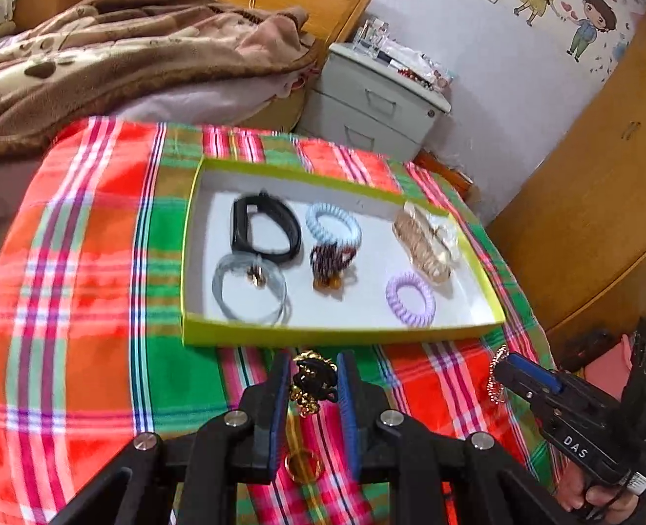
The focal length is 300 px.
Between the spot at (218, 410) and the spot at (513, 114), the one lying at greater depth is the spot at (513, 114).
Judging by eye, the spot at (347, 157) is 37.1 centimeters from the camera.
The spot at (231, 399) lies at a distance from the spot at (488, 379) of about 23.0 centimeters.
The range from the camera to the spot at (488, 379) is 23.9 centimeters.
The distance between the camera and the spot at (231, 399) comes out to 14.8 centimeters.
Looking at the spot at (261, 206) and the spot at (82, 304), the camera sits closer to the spot at (82, 304).
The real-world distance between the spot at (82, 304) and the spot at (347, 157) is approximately 33.4 centimeters.
